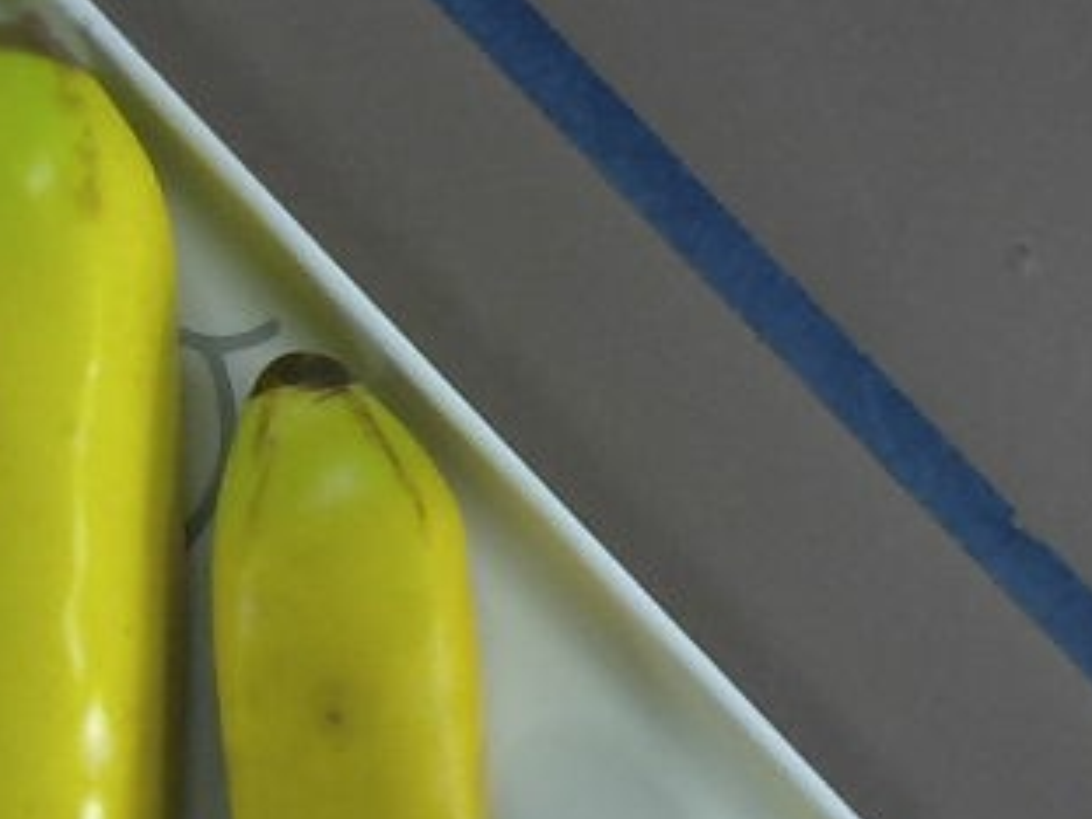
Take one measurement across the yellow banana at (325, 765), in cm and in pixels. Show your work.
Actual span ≈ 3.1 cm
Edge pixels: (229, 770), (481, 757)
Apparent span = √((481 − 229)² + (770 − 757)²) = 252 px
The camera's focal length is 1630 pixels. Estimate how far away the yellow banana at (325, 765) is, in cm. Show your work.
Depth = focal length × actual span ÷ apparent span = 1630 × 3.1 ÷ 252 = 20.1 cm
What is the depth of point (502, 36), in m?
0.24
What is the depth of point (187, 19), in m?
0.23
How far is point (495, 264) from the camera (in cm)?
23.6
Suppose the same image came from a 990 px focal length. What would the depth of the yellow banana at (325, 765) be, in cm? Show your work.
Depth = focal length × actual span ÷ apparent span = 990 × 3.1 ÷ 252 = 12.2 cm
